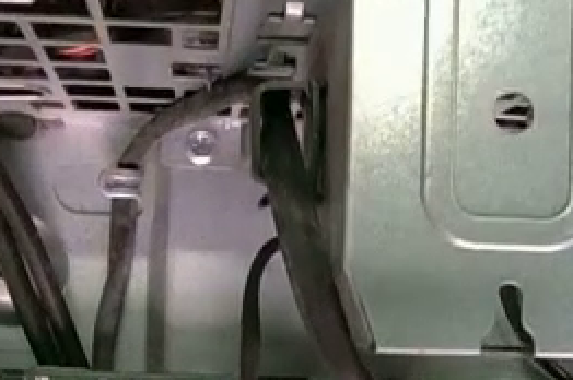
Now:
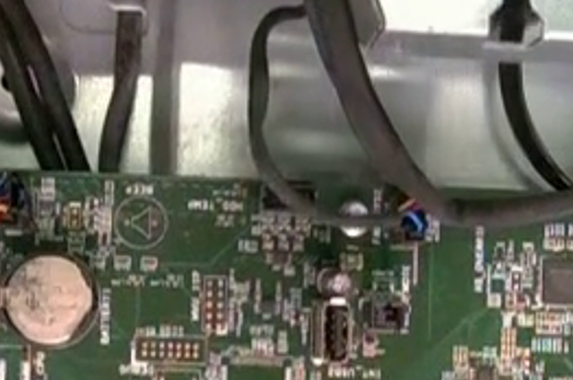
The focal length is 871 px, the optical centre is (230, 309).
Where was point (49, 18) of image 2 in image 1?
[42, 198]
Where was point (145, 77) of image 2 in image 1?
[140, 259]
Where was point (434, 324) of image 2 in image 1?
out of view
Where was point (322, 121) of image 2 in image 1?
hidden
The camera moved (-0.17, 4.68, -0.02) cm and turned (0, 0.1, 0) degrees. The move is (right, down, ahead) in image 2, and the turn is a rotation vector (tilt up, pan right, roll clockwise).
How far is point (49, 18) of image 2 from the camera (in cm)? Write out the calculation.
Same point in image 1: (42, 198)
Lens distortion: small
Corrected for the turn = (42, 198) rotated by (0, -0.1, 0) degrees = (40, 198)
Parallax in y = 198 - 18 = 180 px
Pixels from centre = 198 - 309 = -111 px
Depth = (focal length * move down - pixels from centre * move ahead) / parallax = (871 * 4.68 - (-111) * (-0.02)) / 180 = (4076.28 - 2.22) / 180 = 4074.06 / 180 = 22.6 cm
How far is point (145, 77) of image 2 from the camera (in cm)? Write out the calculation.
Same point in image 1: (140, 259)
Lens distortion: small
Corrected for the turn = (140, 259) rotated by (0, -0.1, 0) degrees = (138, 259)
Parallax in y = 259 - 77 = 182 px
Pixels from centre = 259 - 309 = -50 px
Depth = (focal length * move down - pixels from centre * move ahead) / parallax = (871 * 4.68 - (-50) * (-0.02)) / 182 = (4076.28 - 1) / 182 = 4075.28 / 182 = 22.4 cm
